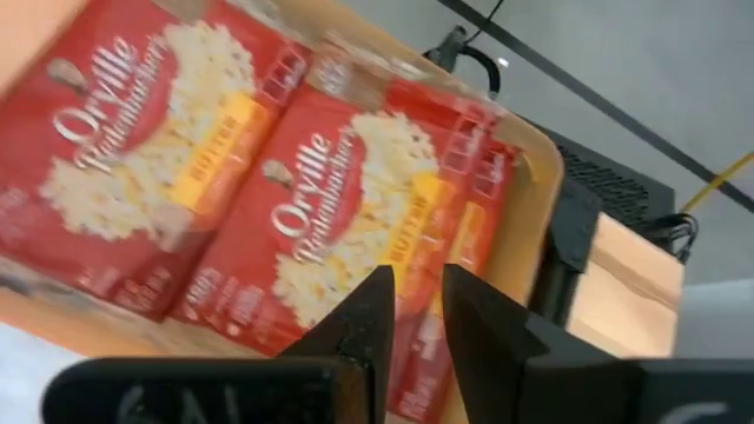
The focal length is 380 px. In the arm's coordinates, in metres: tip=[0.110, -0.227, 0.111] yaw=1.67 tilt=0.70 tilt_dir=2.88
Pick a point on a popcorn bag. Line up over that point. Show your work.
Popcorn bag: pixel (139, 111)
Going straight down, the gripper lands at: (363, 293)
Error right in the picture ≈ -0.100 m
Error up in the picture ≈ 0.074 m
Picture right, in the arm's axes = (cos(yaw), sin(yaw)) = (cos(1.67), sin(1.67)) = (-0.099, 0.995)
Picture up, in the arm's axes = (-sin(yaw), cos(yaw)) = (-0.995, -0.099)
Move = error right × picture right + error up × picture up = -0.100 × (-0.099, 0.995) + 0.074 × (-0.995, -0.099) = (-0.064, -0.107) m
Goal = tip + move = (0.110, -0.227) + (-0.064, -0.107) = (0.046, -0.334) m
Length of the move = √((-0.064)² + (-0.107)²) = 0.125 m
Already lined up (within 0.02 m)? 0.125 ≥ 0.02, so no
